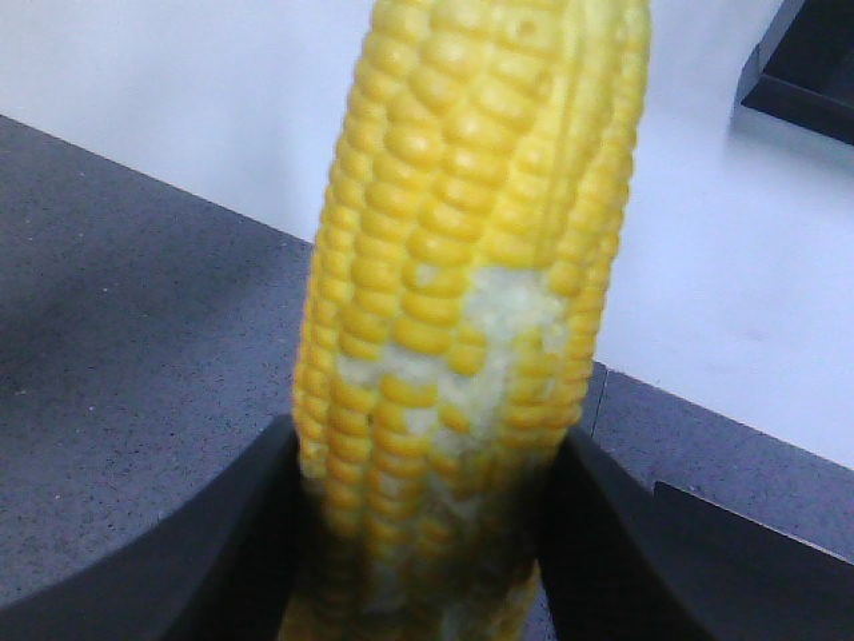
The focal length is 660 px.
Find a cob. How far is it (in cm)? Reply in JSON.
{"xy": [478, 190], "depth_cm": 8.5}
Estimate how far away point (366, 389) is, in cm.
9.4
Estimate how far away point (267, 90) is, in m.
0.54
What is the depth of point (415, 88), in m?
0.08
